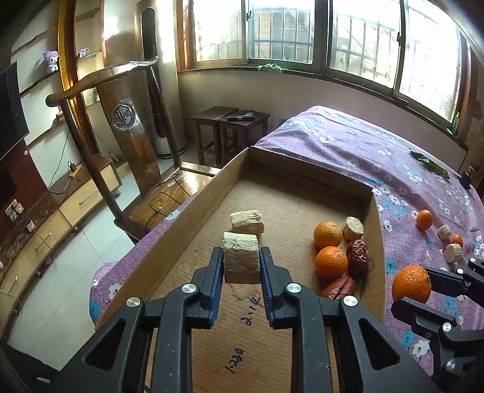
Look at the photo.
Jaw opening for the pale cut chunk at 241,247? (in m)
0.020 meters
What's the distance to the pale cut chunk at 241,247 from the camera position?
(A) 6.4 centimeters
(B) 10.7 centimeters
(B)
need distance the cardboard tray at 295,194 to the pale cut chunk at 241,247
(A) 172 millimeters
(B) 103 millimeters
(A)
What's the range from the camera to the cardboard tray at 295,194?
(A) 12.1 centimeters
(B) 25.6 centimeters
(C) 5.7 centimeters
(B)
